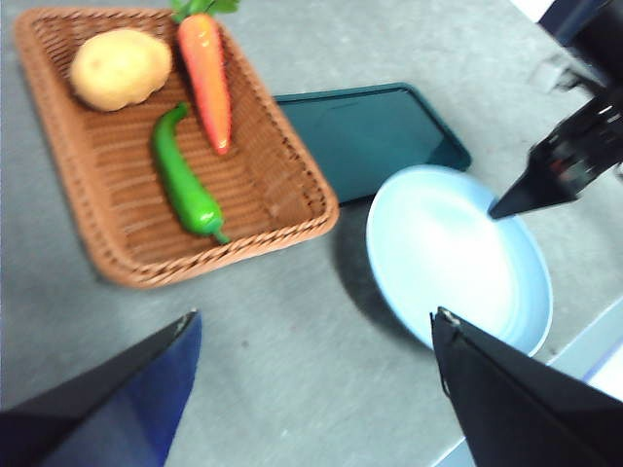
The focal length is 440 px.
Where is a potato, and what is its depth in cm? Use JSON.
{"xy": [119, 67], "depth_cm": 38.7}
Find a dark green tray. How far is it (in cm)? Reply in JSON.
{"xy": [366, 131], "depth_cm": 55.2}
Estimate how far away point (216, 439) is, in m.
0.31
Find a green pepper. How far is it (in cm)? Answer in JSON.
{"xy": [183, 183], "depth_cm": 36.5}
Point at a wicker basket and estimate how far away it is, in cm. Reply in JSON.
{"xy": [291, 157], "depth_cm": 40.5}
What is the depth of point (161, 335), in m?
0.11
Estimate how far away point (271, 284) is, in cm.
38.9
